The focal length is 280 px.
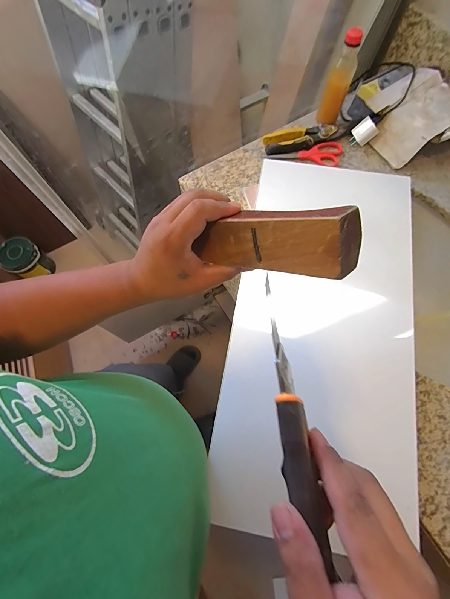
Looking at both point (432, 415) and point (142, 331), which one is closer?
point (432, 415)

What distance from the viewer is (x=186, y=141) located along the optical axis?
3.241 ft

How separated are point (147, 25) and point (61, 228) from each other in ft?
3.42

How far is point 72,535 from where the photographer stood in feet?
0.57

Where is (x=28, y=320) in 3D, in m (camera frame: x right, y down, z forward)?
(-0.215, 0.023, 0.306)

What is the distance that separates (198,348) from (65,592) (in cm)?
120.2

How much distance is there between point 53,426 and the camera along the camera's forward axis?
20.7 centimetres

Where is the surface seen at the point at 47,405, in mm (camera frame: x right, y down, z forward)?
(-139, 83, 220)

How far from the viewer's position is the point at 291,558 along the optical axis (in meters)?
0.16

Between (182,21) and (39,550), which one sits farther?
(182,21)

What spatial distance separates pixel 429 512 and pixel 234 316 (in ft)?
1.36

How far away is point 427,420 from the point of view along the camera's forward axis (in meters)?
0.46

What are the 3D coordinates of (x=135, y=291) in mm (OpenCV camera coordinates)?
(-96, -8, 299)

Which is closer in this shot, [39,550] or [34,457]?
[39,550]

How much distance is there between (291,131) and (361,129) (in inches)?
6.11

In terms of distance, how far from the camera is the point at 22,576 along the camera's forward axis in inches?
5.65

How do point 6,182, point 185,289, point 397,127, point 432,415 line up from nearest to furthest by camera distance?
1. point 185,289
2. point 432,415
3. point 397,127
4. point 6,182

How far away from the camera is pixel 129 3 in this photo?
59.6 cm

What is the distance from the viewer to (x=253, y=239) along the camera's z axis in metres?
0.25

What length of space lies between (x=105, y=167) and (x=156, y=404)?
1.20 metres

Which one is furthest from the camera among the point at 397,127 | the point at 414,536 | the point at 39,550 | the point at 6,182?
the point at 6,182

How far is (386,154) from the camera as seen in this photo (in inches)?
24.87

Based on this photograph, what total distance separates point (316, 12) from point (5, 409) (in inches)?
36.46
